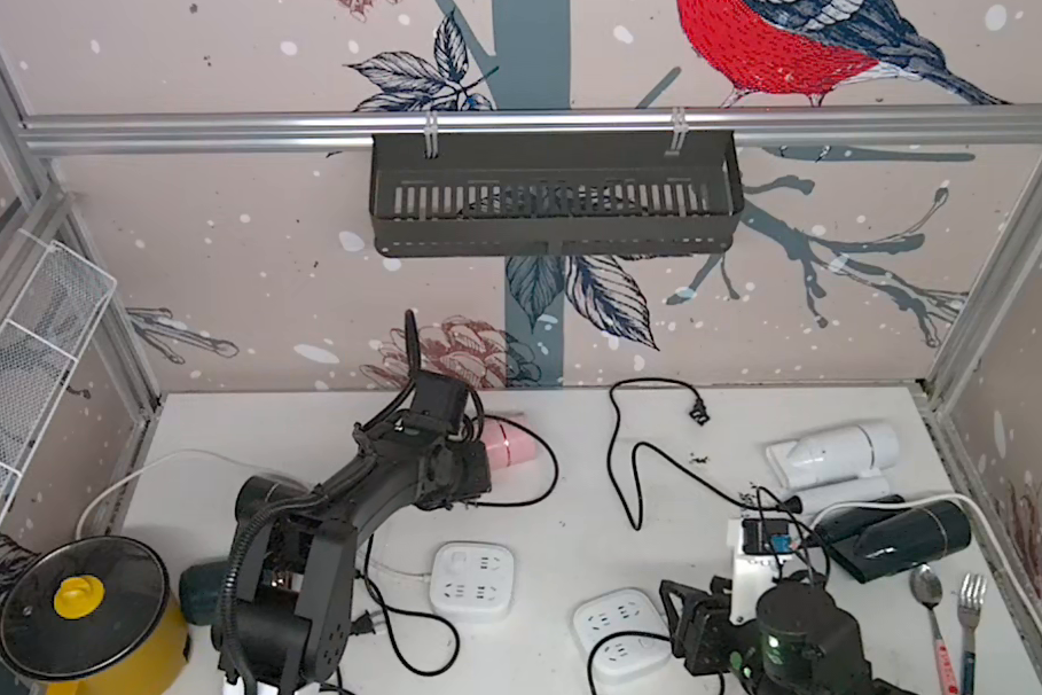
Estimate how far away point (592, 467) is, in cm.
113.6
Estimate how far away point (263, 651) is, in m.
0.632
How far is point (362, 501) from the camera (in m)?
0.706
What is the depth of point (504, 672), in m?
0.942
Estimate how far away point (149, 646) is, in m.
0.840
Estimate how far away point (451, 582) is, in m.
0.992
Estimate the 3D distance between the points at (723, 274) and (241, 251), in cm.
64.6
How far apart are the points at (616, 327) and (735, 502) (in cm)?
30.6
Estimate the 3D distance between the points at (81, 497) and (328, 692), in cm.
47.1
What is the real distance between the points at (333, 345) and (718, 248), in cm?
57.1
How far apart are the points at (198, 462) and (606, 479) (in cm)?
56.3
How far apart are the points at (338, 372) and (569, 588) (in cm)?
50.3
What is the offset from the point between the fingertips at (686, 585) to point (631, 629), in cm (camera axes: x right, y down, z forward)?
-3.3, 6.9, 13.0
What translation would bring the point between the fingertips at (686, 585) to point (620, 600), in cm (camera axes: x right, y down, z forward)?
-4.1, 4.1, 15.8
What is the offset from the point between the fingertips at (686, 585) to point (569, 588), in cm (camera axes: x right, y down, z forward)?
-9.9, 3.1, 18.2
